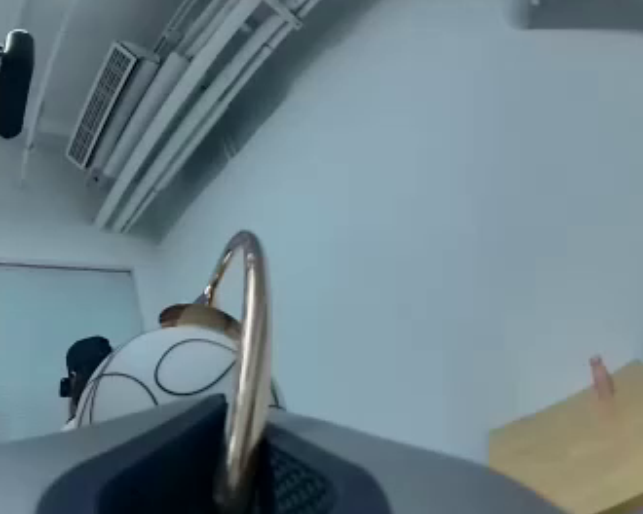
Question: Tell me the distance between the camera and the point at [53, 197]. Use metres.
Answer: roughly 1.6 meters

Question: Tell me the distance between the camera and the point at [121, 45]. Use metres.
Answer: roughly 1.1 meters

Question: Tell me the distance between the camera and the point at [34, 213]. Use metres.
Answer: roughly 1.4 meters

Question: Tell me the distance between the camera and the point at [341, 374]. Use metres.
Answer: roughly 1.4 meters

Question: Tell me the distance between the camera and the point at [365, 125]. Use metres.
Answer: roughly 1.4 meters

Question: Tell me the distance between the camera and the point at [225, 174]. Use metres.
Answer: roughly 1.9 meters

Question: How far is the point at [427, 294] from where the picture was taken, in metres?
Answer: roughly 1.2 meters

